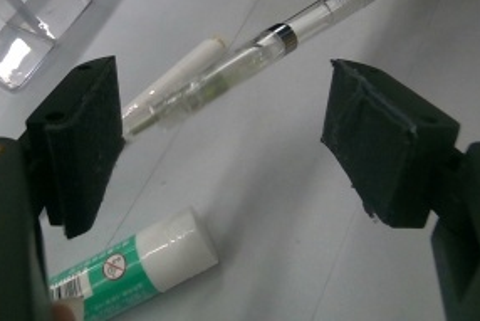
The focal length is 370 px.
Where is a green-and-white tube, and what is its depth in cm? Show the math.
Location: (138, 263)
Edges: (117, 243), (146, 300)
Size in the image = √((146 − 117)² + (300 − 243)²) = 64 px
True size ≈ 2.5 cm
Depth = focal length × true size / size in the image = 370 × 2.5 / 64 = 14.5 cm
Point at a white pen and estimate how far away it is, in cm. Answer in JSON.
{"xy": [175, 76], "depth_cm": 19.5}
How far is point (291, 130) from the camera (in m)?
0.177
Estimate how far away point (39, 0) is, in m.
0.220
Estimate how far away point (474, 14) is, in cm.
18.3
